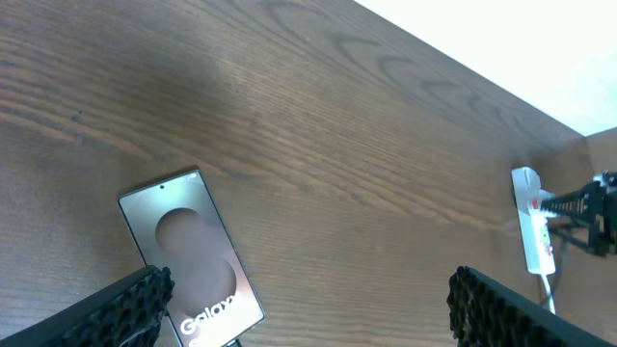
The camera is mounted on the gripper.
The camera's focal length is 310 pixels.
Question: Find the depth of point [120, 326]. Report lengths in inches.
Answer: approximately 3.1 in

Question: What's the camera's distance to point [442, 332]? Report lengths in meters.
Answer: approximately 0.432 m

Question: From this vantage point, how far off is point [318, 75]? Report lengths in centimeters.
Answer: approximately 44.0 cm

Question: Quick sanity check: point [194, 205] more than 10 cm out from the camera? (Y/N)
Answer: Y

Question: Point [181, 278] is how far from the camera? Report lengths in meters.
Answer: approximately 0.280 m

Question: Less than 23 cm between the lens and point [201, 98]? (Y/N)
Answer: N

